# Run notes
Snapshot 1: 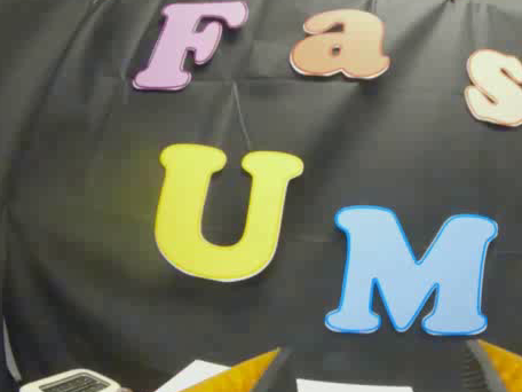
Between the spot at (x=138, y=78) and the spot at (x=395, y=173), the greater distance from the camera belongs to the spot at (x=138, y=78).
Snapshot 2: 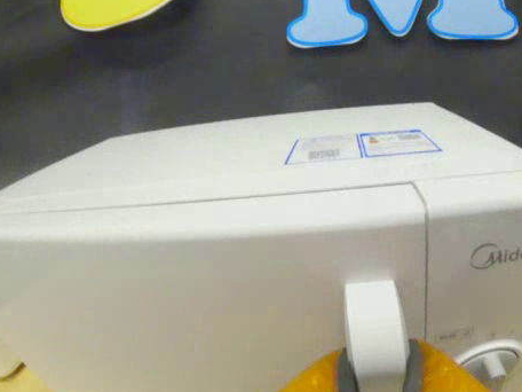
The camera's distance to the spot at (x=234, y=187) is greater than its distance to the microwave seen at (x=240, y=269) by 3 cm.
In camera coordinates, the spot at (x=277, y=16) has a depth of 49 cm.
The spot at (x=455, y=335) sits 15 cm from the camera.
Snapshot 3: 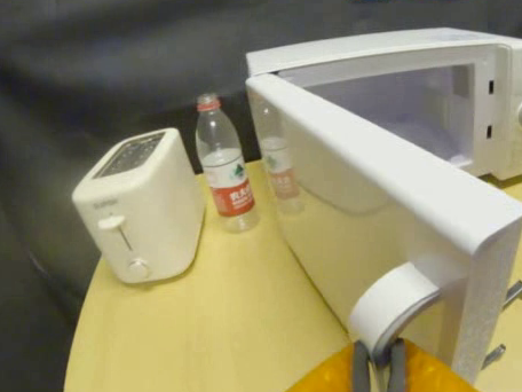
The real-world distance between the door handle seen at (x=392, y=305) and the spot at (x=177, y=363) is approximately 35 cm.
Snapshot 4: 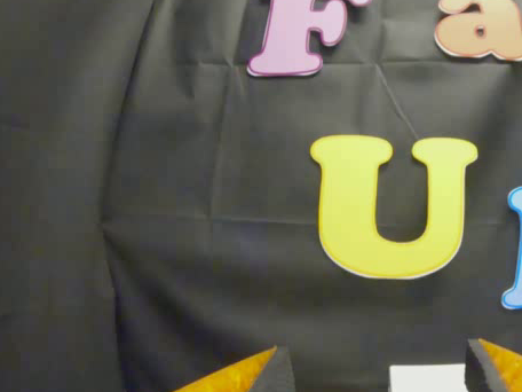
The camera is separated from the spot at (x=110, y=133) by 85 cm.
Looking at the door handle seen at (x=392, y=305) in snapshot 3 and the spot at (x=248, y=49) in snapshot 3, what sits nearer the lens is the door handle seen at (x=392, y=305) in snapshot 3.
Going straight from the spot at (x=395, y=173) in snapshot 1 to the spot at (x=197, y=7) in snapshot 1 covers 83 cm.
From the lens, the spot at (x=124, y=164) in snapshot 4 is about 86 cm away.
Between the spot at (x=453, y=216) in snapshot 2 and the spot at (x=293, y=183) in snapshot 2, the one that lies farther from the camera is the spot at (x=293, y=183) in snapshot 2.
